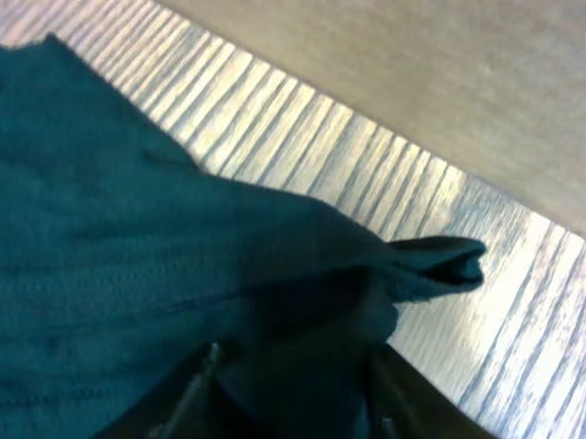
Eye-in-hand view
Give me the depth of the point at (431, 288). Report lengths in centimetres.
Answer:
11.9 cm, roughly.
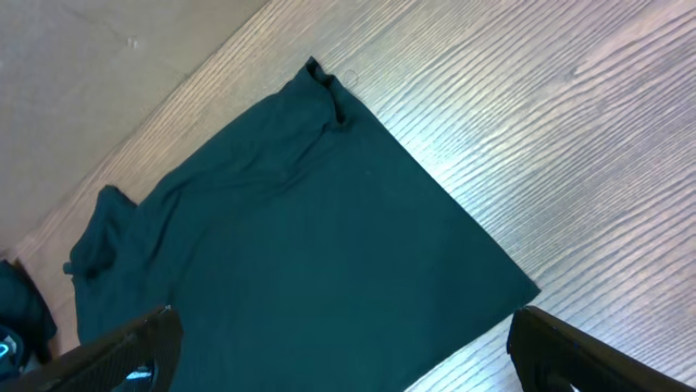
Give me the depth of the point at (631, 283). Report lengths in centimetres.
Answer:
38.2 cm, roughly.
